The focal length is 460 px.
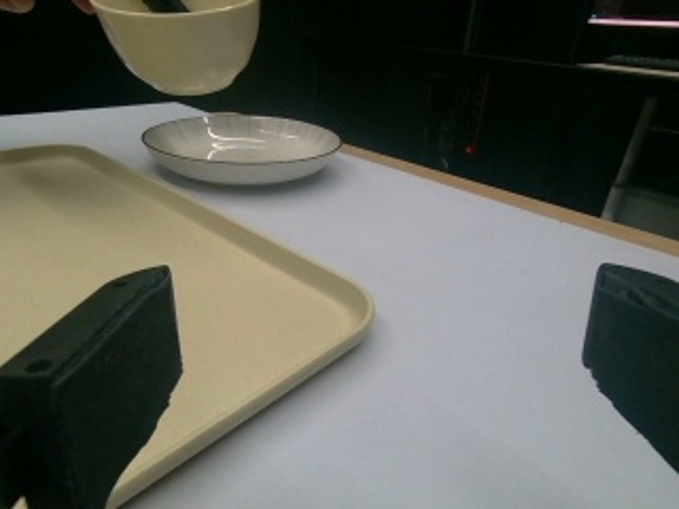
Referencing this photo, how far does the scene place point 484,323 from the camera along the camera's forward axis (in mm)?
236

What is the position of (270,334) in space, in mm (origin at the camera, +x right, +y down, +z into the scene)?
(-32, 36, 210)

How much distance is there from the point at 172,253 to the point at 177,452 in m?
0.154

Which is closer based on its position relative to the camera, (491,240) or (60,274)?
(60,274)

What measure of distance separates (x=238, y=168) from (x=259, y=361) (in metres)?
0.197

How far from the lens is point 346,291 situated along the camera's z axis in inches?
9.13

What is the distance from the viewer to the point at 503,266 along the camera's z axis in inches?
11.54

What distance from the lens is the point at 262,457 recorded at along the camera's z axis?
0.156 m

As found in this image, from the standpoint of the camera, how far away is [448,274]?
0.279m

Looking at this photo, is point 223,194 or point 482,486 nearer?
point 482,486

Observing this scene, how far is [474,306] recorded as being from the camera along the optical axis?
9.78 inches

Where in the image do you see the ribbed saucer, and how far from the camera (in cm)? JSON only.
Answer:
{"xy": [240, 147], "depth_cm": 47.4}

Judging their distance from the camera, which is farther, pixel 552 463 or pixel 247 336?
pixel 247 336

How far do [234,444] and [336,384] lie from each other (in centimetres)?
4.8

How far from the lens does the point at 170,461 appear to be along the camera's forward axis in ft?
0.451

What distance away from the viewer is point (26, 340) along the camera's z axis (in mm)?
195

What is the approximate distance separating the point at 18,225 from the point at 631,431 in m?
0.346

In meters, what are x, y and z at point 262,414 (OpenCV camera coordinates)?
(-0.029, 0.060, 0.172)
